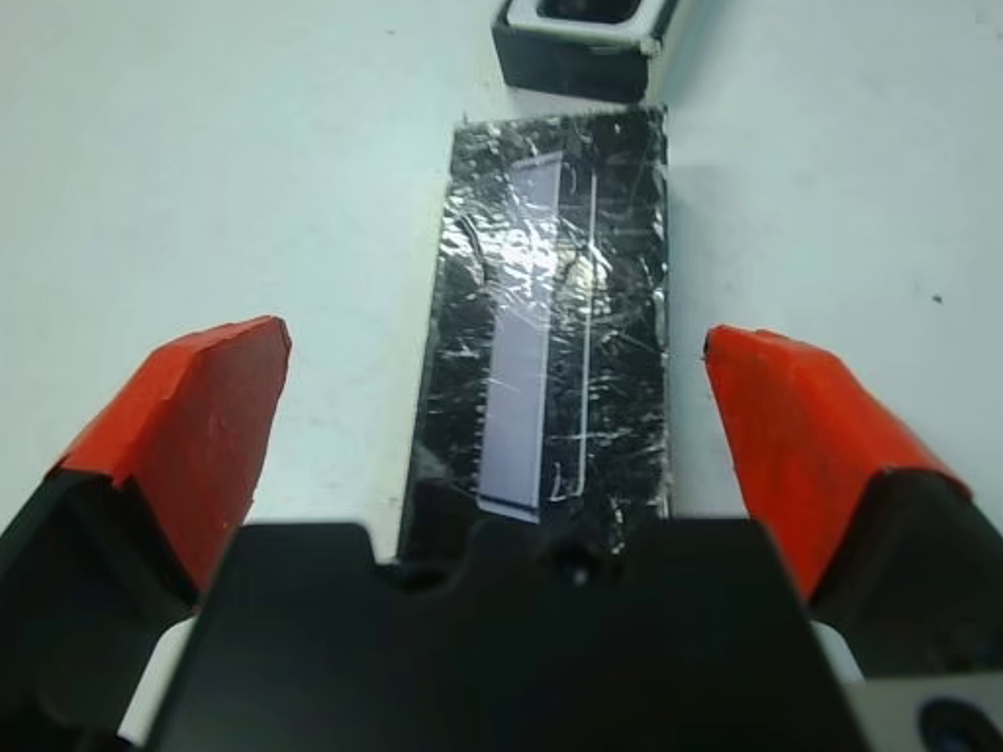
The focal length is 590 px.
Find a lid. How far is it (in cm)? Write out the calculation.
Pixel: (557, 292)
Edge pixels: (428, 337), (667, 337)
Span in the image = 667 − 428 = 239 px
True span ≈ 5.2 cm
Depth = focal length × true span ÷ span in the image = 590 × 5.2 ÷ 239 = 12.8 cm
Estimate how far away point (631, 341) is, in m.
0.121
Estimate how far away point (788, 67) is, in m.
0.167
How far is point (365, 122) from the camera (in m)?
0.186
